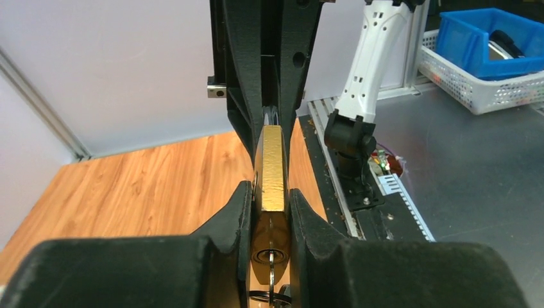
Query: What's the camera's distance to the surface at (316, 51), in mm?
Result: I'd estimate 730 millimeters.
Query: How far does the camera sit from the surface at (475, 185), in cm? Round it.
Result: Roughly 52 centimeters.
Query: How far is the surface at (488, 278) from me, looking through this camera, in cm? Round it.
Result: Around 3 centimeters.
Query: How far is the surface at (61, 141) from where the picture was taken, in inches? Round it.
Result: Roughly 32 inches.
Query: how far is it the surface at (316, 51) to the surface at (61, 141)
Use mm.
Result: I'd say 787 millimeters.
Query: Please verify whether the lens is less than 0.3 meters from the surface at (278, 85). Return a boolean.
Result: true
